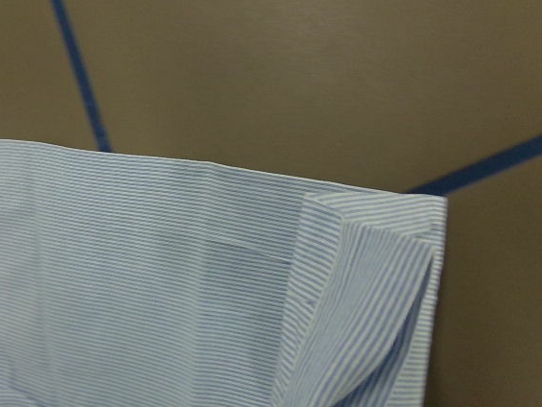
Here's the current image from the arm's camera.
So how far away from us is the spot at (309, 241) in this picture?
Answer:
About 0.245 meters.
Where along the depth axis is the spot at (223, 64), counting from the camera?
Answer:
About 0.285 meters.
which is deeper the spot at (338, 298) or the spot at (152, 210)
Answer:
The spot at (152, 210).
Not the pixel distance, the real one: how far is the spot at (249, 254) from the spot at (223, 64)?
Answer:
About 0.123 meters.
